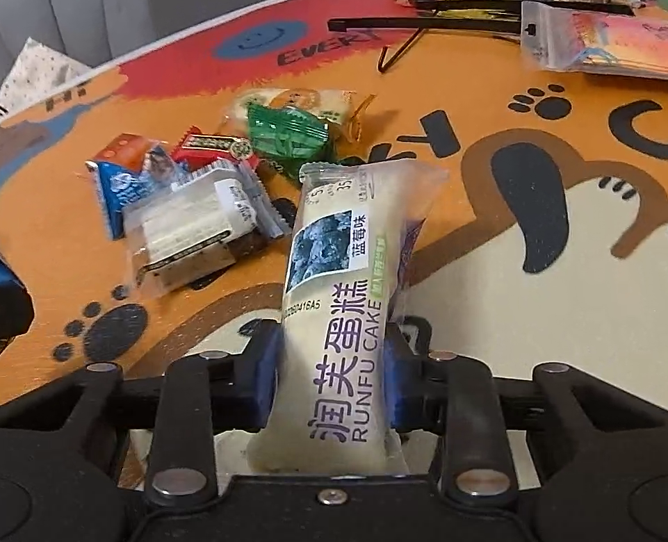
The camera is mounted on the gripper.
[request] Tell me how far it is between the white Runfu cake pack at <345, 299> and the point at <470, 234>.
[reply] 4.6 inches
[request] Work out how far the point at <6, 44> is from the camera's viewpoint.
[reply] 35.0 inches
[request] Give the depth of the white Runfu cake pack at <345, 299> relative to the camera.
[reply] 5.4 inches
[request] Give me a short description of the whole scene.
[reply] A black gripper reaches over a colourful table decorated with dark paw prints and painted shapes on an orange background. A wrapped snack is between its jaws, and a small group of other wrapped items lies behind it to the left. More packaging and a thin black object are near the top right.
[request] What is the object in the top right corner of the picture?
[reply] It is a clear plastic bag with something pink and orange inside.
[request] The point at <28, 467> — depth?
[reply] 2.2 inches
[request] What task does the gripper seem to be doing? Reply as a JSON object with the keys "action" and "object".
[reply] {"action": "grasping", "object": "packaged snack cake"}
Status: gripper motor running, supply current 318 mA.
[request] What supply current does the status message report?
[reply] 318 mA
